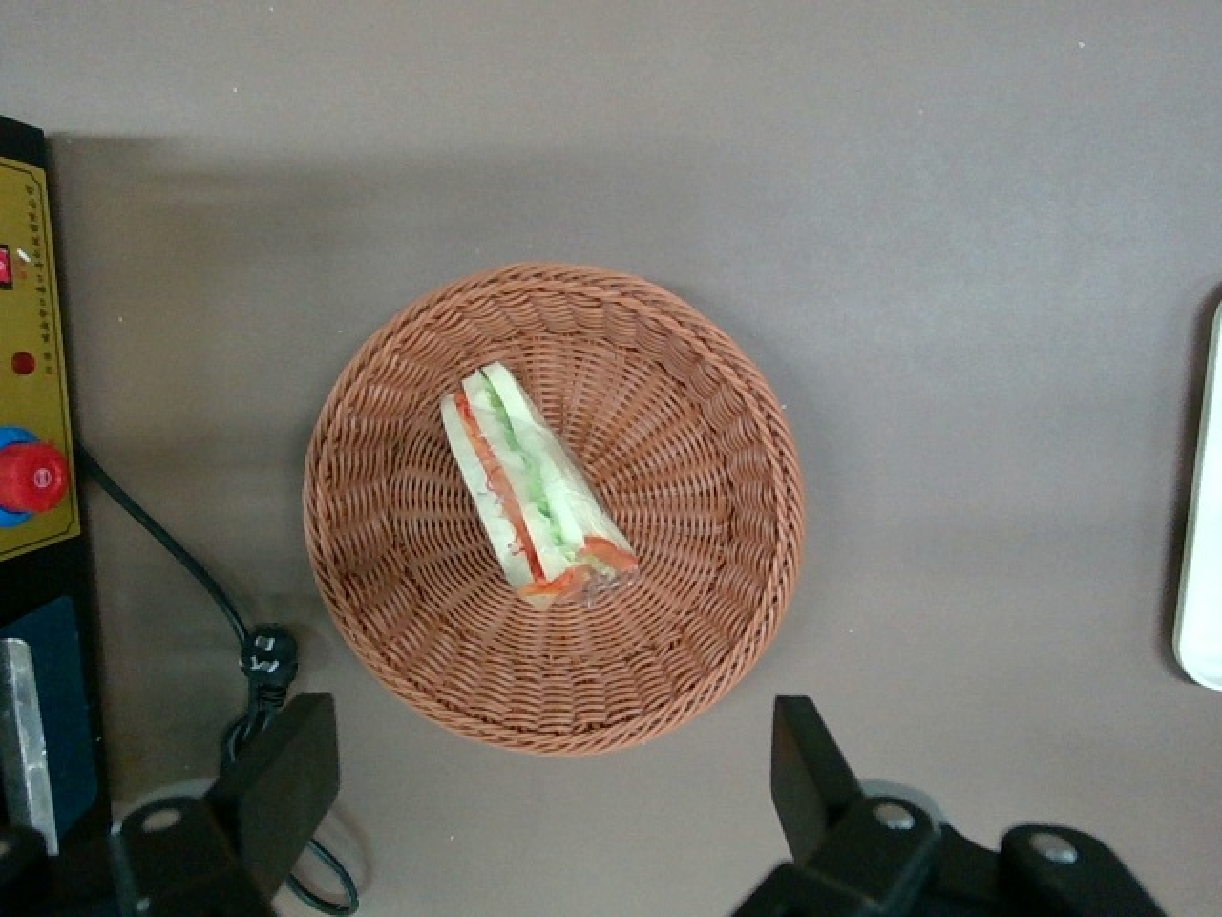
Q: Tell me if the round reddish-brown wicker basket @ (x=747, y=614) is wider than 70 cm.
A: nope
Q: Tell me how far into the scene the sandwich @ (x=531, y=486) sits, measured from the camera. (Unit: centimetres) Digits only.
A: 38.5
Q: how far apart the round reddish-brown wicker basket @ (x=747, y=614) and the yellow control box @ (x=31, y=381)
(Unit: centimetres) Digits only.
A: 44.9
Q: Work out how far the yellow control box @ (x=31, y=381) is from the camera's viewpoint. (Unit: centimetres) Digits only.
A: 43.9
